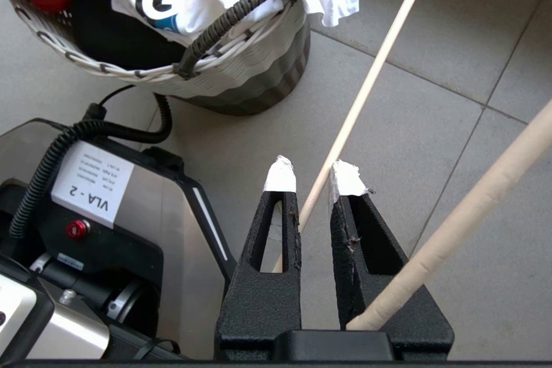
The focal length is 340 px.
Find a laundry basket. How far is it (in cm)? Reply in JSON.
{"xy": [235, 75], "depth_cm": 39.2}
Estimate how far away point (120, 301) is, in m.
0.521
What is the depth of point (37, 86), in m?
0.739
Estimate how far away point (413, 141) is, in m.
0.656
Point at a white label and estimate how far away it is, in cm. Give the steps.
Position in the image: (89, 188)
Edge pixels: (60, 167), (122, 196)
Apparent size = sqrt((122 - 60)^2 + (196 - 167)^2) = 68 px
True size ≈ 9.9 cm
Depth = focal length * true size / apparent size = 340 * 9.9 / 68 = 49.5 cm
